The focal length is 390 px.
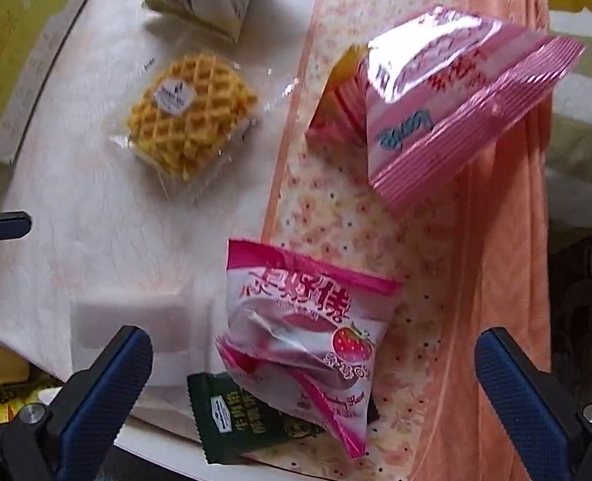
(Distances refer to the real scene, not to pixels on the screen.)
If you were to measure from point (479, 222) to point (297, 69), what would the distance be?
0.490 feet

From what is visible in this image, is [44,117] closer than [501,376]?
No

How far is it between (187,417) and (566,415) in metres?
0.19

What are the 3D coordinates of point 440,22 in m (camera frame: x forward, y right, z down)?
(0.148, 0.066, -0.100)

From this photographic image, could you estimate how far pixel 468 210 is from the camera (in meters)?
0.20

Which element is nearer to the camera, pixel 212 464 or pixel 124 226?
pixel 212 464

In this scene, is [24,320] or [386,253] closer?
[386,253]

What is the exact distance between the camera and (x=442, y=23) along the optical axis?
14.7 cm

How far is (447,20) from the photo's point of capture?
146 mm

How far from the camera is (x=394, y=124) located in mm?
143

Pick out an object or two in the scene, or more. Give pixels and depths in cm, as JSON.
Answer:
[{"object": "wrapped waffle", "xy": [191, 118], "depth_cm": 21.4}, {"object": "round white table", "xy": [169, 448], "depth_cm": 19.5}, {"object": "pink strawberry packet", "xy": [304, 333], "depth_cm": 15.3}, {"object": "folded orange cloth", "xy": [504, 296], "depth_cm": 13.9}, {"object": "big pink bag", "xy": [441, 102], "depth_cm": 13.6}, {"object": "dark green packet", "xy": [241, 421], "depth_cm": 18.5}]

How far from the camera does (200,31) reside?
0.859ft

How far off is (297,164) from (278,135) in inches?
0.93

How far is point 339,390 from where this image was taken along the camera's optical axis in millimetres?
141

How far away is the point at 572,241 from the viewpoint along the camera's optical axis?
1.472 feet

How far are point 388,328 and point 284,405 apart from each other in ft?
0.22

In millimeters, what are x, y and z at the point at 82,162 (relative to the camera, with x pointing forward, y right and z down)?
(262, -167, -58)

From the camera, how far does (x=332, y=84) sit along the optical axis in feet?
0.63
